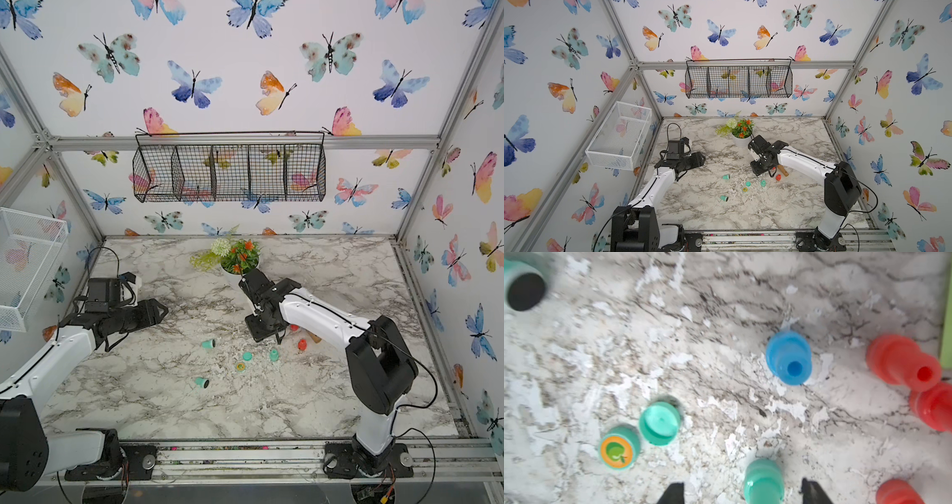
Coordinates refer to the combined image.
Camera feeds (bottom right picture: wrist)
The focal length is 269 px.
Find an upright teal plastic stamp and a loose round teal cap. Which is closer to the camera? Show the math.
Upright teal plastic stamp: pixel (762, 495), depth ≈ 15.8 cm
Loose round teal cap: pixel (659, 422), depth ≈ 17.9 cm
Comparison: 15.8 < 17.9
Closer to the camera: upright teal plastic stamp
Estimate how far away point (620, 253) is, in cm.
16.3
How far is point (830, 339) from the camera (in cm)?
16.6
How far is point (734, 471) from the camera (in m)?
0.186
